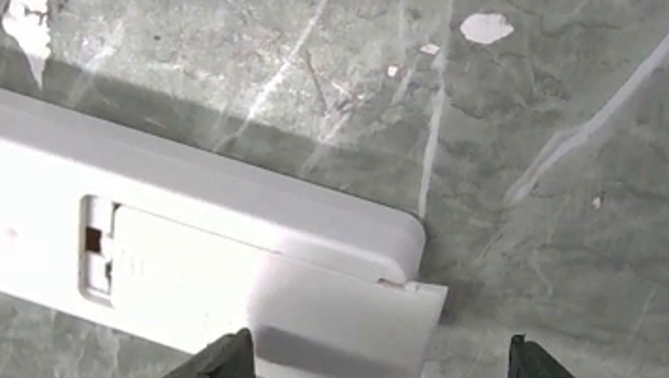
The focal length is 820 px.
Range to the spot at (140, 57)?
(A) 15.1 inches
(B) 6.4 inches
(C) 9.8 inches
(D) 23.3 inches
Answer: B
Is the spot at (181, 313) less than 3 inches from the camera?
(A) Yes
(B) No
Answer: B
Compute the depth of the spot at (237, 151) in camera coordinates.
(A) 9.9 inches
(B) 6.5 inches
Answer: B
How far does the spot at (510, 100) lie from the point of view of this shot?
(A) 5.7 inches
(B) 3.8 inches
Answer: A
What's the distance to the spot at (508, 93) from the camera position?
(A) 5.7 inches
(B) 10.3 inches
(C) 1.7 inches
(D) 3.1 inches
Answer: A
Estimate how far from the lens the spot at (64, 230) is.
(A) 3.9 inches
(B) 6.2 inches
Answer: B
